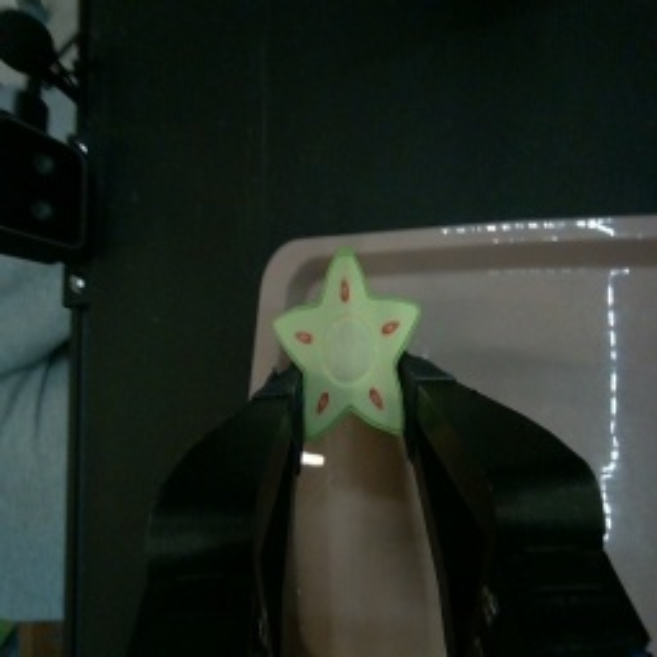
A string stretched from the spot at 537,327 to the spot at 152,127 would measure 8.1 in.
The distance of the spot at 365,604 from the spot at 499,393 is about 3.3 in.
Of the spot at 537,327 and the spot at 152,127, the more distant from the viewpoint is the spot at 152,127.
